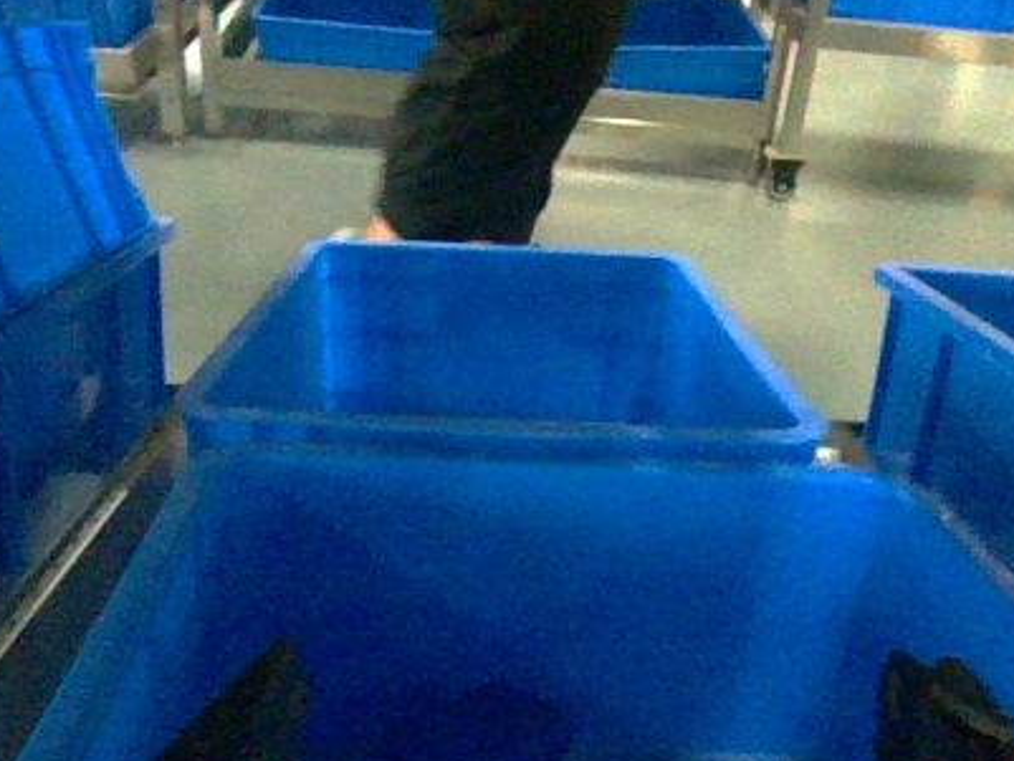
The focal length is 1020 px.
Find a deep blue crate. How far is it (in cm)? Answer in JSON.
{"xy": [585, 355], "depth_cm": 88.7}
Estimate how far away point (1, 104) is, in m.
0.626
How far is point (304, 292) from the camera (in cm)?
77.9
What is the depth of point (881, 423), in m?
0.878
